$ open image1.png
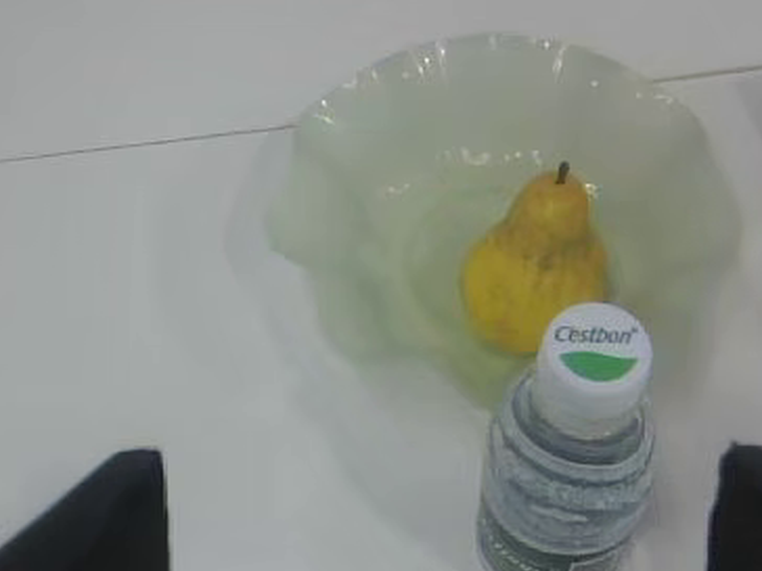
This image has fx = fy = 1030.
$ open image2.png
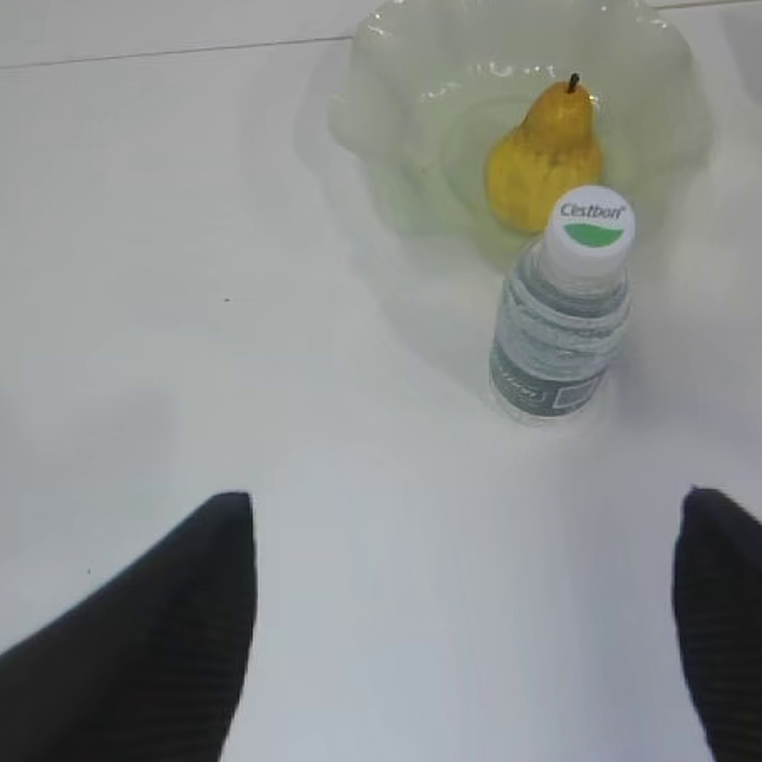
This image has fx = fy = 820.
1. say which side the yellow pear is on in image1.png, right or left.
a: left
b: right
b: right
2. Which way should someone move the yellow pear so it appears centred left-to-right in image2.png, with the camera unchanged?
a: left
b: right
a: left
